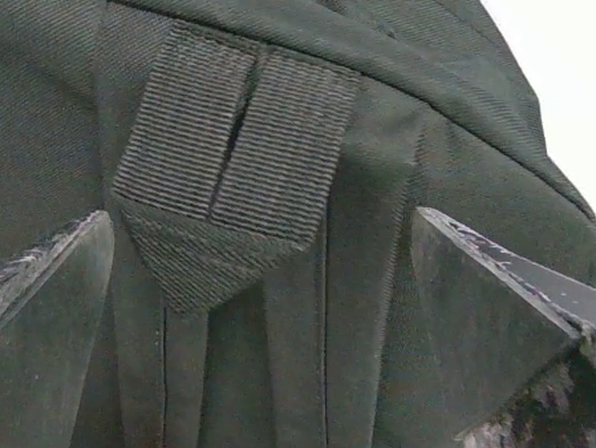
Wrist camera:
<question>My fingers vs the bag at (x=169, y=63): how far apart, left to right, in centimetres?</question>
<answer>2.5 centimetres to the left.</answer>
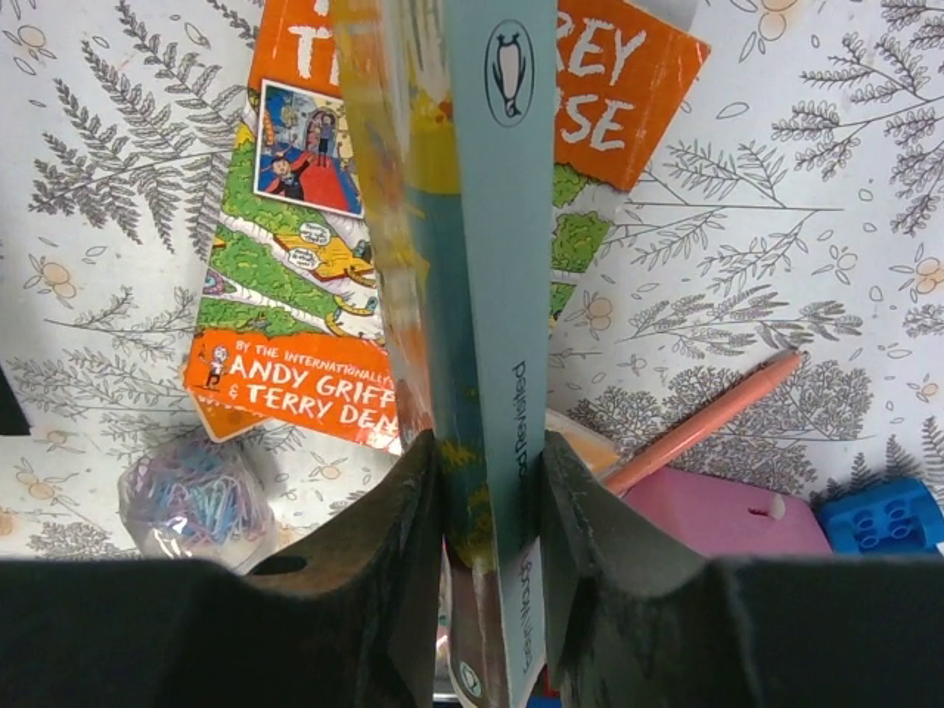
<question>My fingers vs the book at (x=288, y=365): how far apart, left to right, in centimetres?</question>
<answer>8.3 centimetres to the left.</answer>
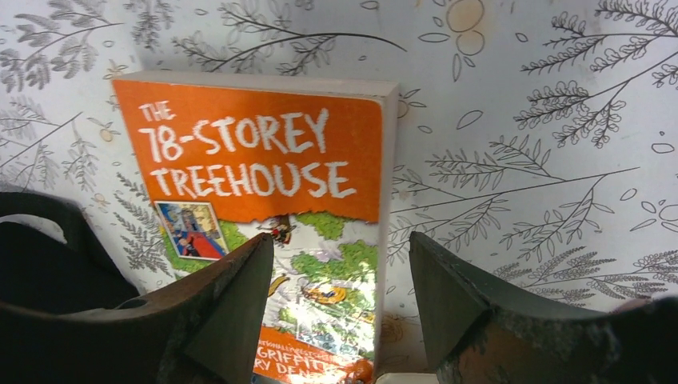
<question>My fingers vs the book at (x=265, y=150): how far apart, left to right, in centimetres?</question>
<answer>3.1 centimetres to the left.</answer>
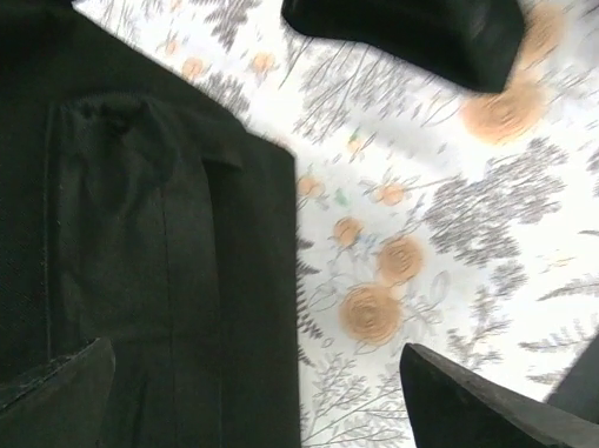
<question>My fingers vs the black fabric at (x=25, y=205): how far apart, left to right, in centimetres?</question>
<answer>8.9 centimetres to the left.</answer>
